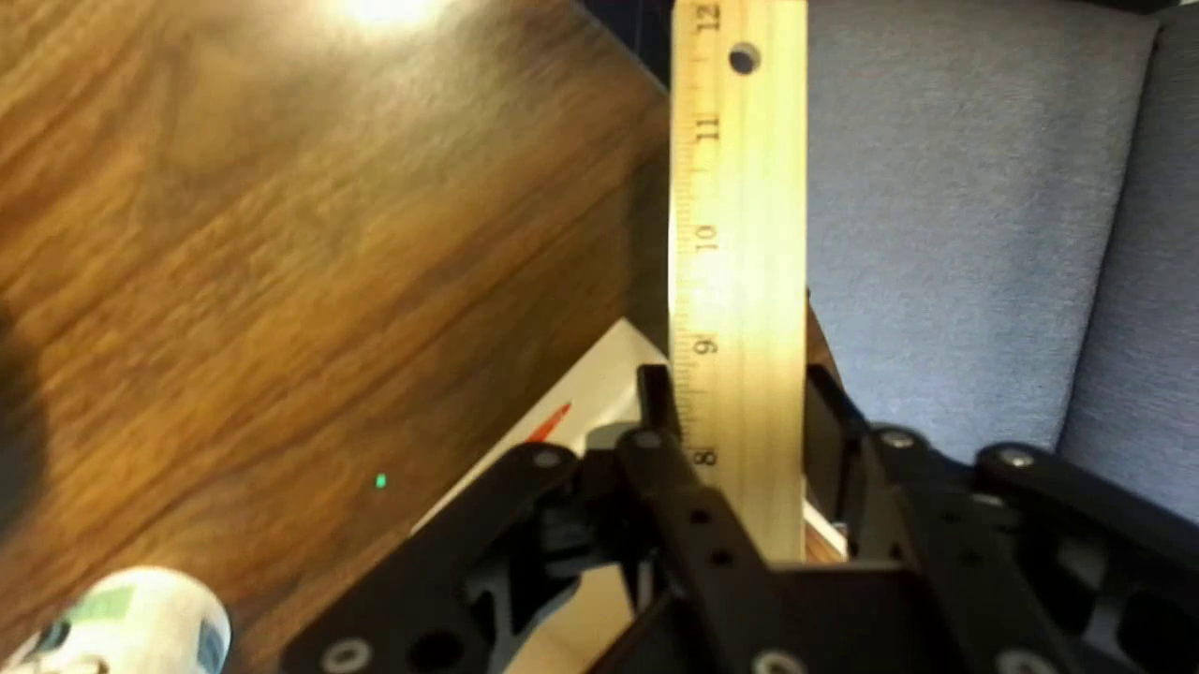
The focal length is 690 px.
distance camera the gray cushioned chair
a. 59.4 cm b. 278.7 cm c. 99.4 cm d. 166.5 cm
c.
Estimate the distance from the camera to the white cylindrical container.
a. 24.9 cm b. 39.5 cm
a.
